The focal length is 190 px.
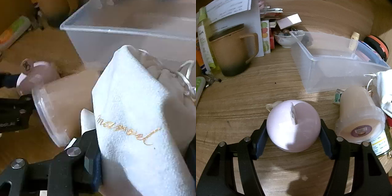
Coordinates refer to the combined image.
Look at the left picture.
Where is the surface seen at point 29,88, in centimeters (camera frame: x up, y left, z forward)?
(0.9, 8.7, 23.0)

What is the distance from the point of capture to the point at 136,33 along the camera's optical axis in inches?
6.32

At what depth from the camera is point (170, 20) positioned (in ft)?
0.90

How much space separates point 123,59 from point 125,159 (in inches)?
2.12

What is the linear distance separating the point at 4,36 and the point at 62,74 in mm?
241

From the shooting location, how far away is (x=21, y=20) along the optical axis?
0.42m

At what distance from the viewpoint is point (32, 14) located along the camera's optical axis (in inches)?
18.37

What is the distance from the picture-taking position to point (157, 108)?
0.261 ft

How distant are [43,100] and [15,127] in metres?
0.04

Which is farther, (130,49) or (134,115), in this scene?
(130,49)

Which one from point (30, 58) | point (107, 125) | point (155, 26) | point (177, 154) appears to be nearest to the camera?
point (177, 154)

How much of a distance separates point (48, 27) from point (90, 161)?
38.5 centimetres

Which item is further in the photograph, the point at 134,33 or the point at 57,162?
the point at 134,33

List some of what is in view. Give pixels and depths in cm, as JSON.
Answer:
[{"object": "white drawstring pouch", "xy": [145, 135], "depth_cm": 7.9}]

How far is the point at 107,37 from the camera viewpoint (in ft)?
0.62

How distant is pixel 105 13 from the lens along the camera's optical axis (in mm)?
263

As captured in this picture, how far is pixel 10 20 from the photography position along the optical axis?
1.430 feet

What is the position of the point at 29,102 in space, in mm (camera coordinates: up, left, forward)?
(-7, 74, 198)
